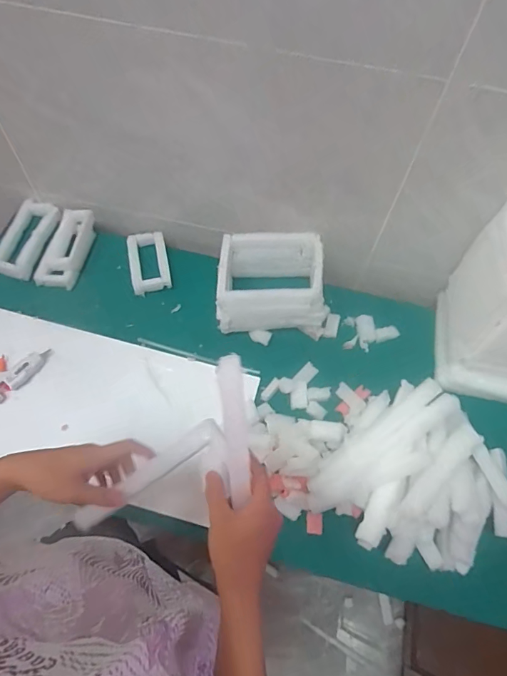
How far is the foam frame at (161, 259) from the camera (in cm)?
97.9
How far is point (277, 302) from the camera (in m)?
0.835
